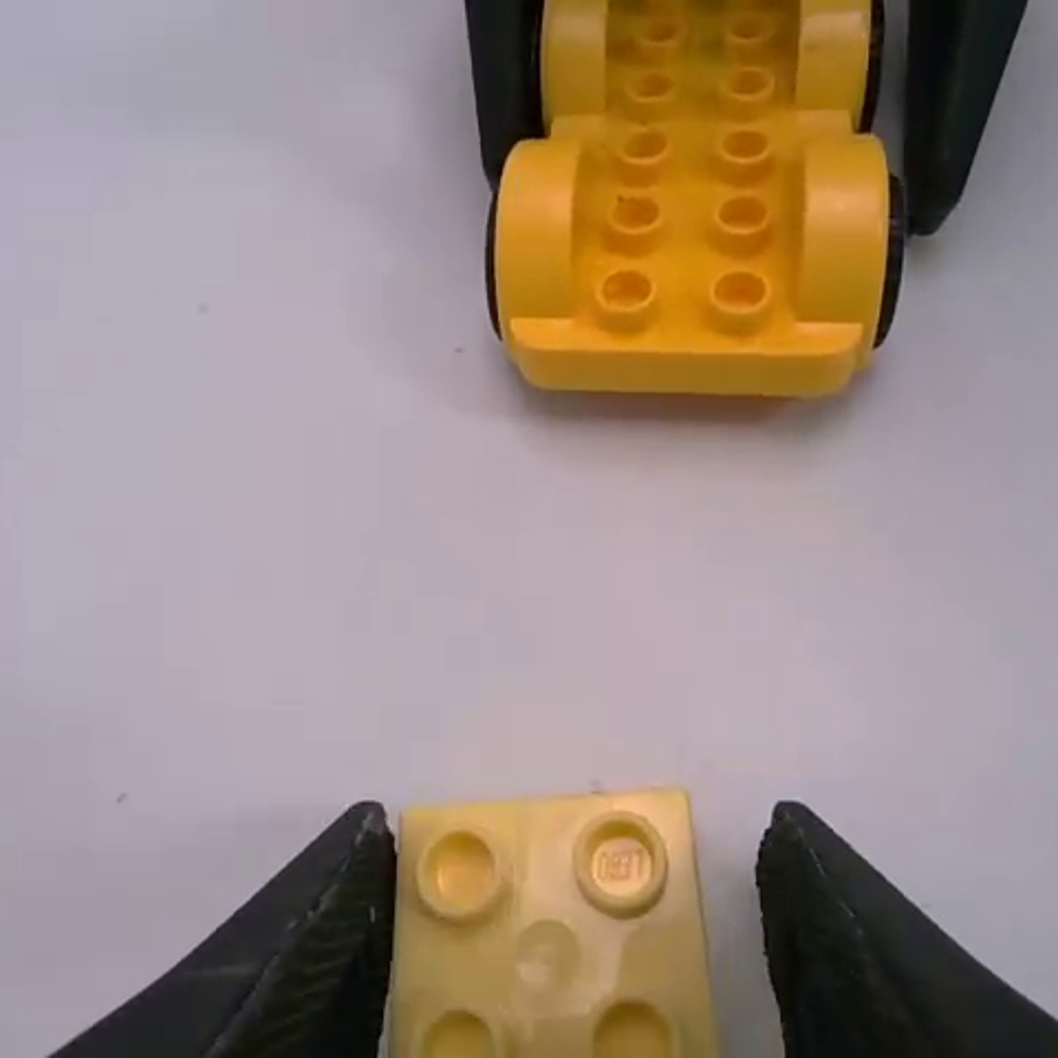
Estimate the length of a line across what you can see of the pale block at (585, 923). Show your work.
Physical size ~ 3.1 cm
Endpoints: (395, 923), (702, 923)
Size in the image = 702 - 395 = 307 px
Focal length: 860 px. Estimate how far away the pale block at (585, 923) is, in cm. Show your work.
Distance from the camera = focal length * physical size / size in the image = 860 * 3.1 / 307 = 8.7 cm
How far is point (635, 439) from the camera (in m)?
0.14
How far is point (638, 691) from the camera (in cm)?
12.0
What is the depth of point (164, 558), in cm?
13.9
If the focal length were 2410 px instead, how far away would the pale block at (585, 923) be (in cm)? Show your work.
Distance from the camera = focal length * physical size / size in the image = 2410 * 3.1 / 307 = 24.3 cm
